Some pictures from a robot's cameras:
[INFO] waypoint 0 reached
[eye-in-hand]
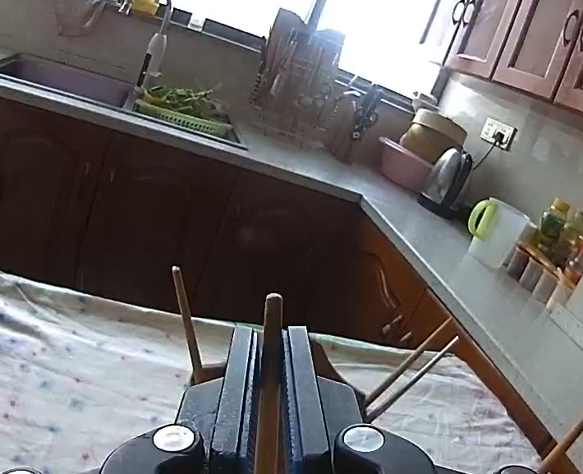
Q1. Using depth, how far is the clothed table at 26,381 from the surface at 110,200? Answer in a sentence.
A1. The segment joining the clothed table at 26,381 and the surface at 110,200 has a length of 3.1 ft.

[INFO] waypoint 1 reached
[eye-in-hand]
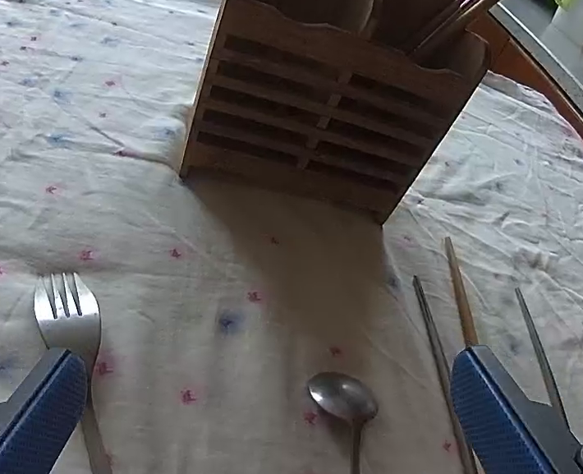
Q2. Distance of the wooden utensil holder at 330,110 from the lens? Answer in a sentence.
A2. The distance between the lens and the wooden utensil holder at 330,110 is 0.9 ft.

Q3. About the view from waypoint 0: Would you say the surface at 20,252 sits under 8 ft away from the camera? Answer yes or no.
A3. Yes.

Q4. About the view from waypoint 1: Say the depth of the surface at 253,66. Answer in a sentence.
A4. From where the picture was taken, the surface at 253,66 is about 0.8 ft away.

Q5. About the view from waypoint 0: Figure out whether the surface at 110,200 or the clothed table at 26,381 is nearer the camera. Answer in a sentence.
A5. Of the two, the clothed table at 26,381 and the surface at 110,200, the one nearest the camera is the clothed table at 26,381.

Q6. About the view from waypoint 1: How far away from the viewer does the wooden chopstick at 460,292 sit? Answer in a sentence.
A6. The depth of the wooden chopstick at 460,292 is 1.0 ft.

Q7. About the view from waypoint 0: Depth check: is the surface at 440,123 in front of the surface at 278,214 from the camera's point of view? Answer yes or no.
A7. No.

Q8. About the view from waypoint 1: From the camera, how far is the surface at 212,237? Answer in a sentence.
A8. The estimated depth of the surface at 212,237 from the camera is 0.9 ft.

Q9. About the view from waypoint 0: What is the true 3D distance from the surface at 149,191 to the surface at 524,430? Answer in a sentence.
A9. The real-world distance between the surface at 149,191 and the surface at 524,430 is approximately 3.5 ft.

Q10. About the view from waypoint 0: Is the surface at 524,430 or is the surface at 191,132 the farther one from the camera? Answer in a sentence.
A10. Given the surface at 524,430 and the surface at 191,132, the farther one from the lens is the surface at 191,132.

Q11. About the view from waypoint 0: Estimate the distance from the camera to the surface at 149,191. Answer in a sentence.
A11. From the look of it, the surface at 149,191 is 4.3 ft from the camera.

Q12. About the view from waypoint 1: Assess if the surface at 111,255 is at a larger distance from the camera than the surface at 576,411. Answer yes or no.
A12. No.

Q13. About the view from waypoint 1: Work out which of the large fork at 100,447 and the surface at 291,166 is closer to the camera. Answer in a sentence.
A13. Of the large fork at 100,447 and the surface at 291,166, the camera is closer to the large fork at 100,447.

